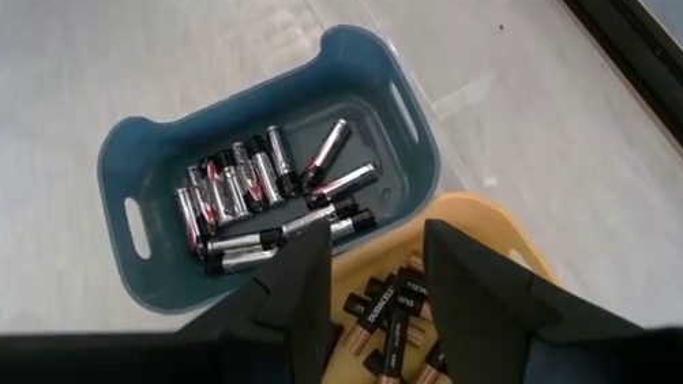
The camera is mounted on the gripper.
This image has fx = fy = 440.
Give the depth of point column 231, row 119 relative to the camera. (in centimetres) 25.3 centimetres
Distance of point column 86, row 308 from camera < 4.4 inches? no
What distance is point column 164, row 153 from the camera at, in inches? 10.0 inches
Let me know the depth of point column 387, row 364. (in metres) 0.216 metres
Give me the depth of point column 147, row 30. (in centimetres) 30.7 centimetres
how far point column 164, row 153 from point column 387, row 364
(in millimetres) 169 millimetres
